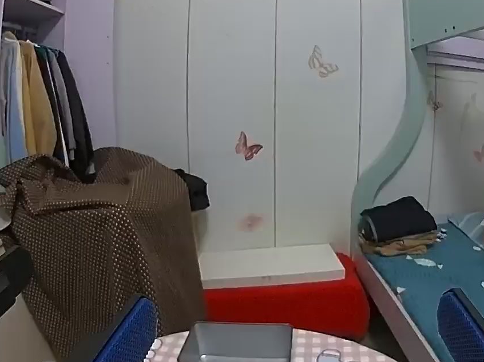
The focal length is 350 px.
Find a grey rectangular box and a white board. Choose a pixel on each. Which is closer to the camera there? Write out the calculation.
Grey rectangular box: at (230, 352), depth ≈ 49.6 cm
White board: at (316, 81), depth ≈ 158.5 cm
Depths: 49.6 < 158.5
Closer: grey rectangular box
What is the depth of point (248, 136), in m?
1.614
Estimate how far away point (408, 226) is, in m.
1.518
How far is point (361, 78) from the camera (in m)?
1.600
